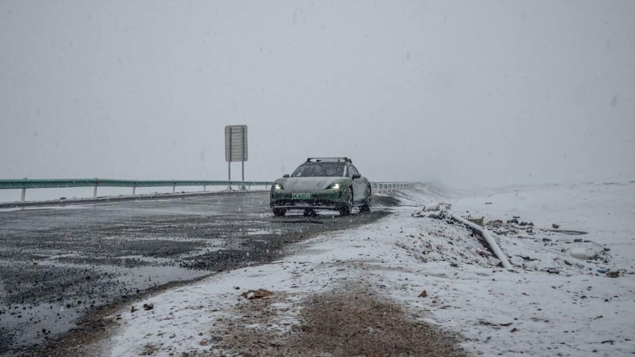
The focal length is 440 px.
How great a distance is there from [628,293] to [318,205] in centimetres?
861

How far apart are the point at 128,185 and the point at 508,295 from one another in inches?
906

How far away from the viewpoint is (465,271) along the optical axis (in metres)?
4.50

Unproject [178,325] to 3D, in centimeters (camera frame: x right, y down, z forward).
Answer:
(-97, 102, 309)

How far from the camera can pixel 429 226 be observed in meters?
9.74

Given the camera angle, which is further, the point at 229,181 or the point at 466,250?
the point at 229,181

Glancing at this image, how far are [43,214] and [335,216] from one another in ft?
26.5

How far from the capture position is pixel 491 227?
13.0 meters

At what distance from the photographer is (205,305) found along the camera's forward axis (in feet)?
11.4

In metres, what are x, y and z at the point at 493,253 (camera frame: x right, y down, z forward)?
(3.38, 1.43, 8.51)

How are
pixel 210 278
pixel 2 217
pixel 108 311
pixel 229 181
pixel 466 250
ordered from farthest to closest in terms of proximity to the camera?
pixel 229 181 > pixel 2 217 > pixel 466 250 > pixel 210 278 > pixel 108 311

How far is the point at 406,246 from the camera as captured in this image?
261 inches

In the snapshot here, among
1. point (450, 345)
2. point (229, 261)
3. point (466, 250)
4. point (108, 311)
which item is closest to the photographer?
point (450, 345)

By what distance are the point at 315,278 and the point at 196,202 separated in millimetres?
15156

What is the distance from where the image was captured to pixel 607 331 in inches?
107

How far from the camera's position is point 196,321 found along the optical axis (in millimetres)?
3143

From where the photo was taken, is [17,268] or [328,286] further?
[17,268]

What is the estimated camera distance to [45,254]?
20.1ft

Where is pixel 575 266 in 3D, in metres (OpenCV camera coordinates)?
(4.59, 1.57, 7.88)

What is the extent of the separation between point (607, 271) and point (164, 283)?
252 inches

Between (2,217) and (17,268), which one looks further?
(2,217)

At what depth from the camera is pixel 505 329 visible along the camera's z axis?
113 inches

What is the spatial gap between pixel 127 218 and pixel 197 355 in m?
9.77
